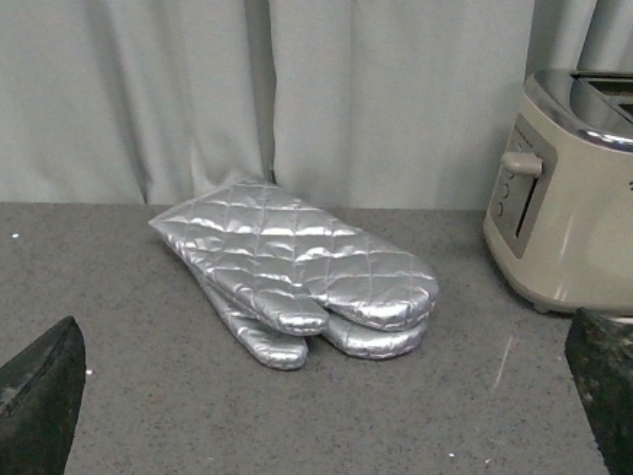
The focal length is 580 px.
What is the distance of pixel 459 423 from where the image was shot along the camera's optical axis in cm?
44.5

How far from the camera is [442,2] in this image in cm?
56.7

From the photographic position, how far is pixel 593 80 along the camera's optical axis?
0.56 m

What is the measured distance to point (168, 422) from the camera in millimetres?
419

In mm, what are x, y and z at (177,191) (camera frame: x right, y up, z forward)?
(-164, 54, 670)

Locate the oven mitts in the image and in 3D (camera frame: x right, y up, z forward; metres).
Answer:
[302,275], at (-0.014, -0.035, 0.530)

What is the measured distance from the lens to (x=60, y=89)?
58.1 cm

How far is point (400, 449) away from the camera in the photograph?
1.375 feet

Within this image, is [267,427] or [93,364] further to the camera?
[93,364]

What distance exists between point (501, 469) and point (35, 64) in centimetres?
55.6

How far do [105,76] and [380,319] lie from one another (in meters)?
0.37

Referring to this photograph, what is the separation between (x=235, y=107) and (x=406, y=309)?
0.922ft

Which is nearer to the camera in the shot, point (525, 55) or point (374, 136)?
point (525, 55)

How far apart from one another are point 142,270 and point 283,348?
185 millimetres

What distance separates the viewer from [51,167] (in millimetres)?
632

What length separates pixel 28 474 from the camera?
0.250ft

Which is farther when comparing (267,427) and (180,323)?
(180,323)

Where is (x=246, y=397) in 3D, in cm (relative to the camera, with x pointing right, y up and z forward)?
(-5.4, -12.4, 44.6)
